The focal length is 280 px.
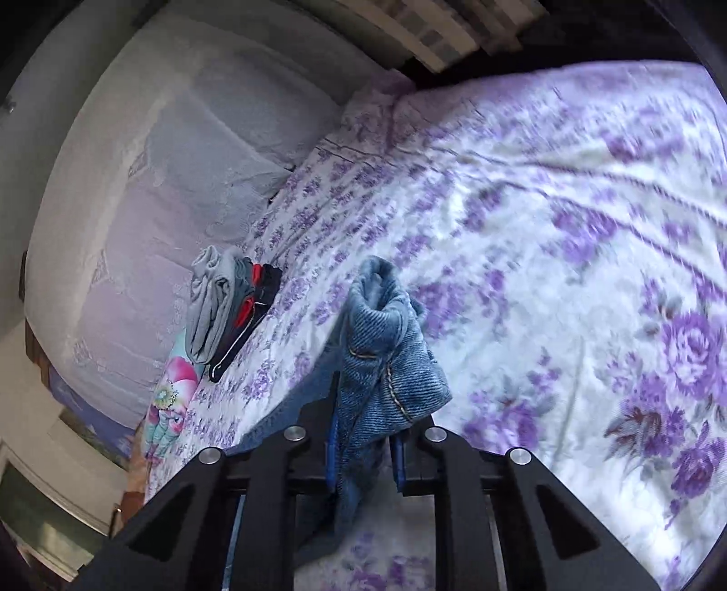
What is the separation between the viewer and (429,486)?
0.065 m

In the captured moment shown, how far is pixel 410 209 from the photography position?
0.936 ft

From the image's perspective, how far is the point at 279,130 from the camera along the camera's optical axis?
0.642 metres

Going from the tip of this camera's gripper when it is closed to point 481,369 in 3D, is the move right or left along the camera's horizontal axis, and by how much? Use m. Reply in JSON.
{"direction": "right", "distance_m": 0.052}

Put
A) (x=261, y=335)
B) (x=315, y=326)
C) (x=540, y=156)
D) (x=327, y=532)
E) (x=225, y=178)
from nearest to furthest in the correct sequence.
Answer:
(x=327, y=532), (x=540, y=156), (x=315, y=326), (x=261, y=335), (x=225, y=178)

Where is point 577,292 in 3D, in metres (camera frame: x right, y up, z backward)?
(0.094, 0.008, -0.098)

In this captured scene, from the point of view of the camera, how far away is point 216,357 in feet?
1.825

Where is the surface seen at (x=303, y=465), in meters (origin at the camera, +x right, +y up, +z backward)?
(-0.017, -0.043, -0.067)

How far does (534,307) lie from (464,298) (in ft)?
0.153

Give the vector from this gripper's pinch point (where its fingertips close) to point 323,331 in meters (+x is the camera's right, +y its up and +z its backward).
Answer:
(-0.041, 0.016, -0.142)

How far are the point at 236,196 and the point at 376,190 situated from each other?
489 mm

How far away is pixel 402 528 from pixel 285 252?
0.657 m

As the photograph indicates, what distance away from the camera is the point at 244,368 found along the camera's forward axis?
41.1cm

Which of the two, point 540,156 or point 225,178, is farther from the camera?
point 225,178

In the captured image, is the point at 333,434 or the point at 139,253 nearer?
the point at 333,434

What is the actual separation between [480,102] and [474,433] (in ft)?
1.408

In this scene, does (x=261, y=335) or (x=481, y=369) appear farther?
(x=261, y=335)

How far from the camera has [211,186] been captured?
2.225 ft

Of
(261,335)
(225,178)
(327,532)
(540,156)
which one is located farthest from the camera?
(225,178)

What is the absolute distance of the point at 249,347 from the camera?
1.531 feet

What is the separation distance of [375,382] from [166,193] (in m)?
0.953

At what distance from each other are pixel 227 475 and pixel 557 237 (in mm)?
177

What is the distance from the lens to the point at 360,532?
10.2 centimetres

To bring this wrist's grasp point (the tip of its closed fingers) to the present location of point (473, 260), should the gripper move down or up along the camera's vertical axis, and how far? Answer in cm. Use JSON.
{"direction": "up", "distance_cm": 6.8}

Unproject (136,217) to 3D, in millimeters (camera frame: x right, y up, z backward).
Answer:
(-786, 319, -682)

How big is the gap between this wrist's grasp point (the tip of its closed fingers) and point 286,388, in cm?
16.2

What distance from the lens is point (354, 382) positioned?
9.0 centimetres
